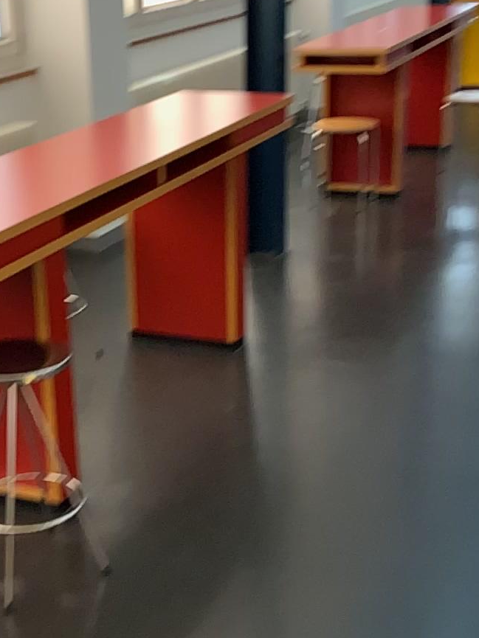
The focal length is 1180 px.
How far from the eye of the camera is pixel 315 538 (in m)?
3.15

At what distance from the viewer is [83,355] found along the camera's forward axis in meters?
4.44

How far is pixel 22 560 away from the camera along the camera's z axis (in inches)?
120

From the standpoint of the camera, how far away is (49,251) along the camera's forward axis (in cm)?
312

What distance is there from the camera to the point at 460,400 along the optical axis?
4.03m

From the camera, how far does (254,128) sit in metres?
4.37

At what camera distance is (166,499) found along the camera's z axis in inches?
132

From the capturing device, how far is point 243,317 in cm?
480

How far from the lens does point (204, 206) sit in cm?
442
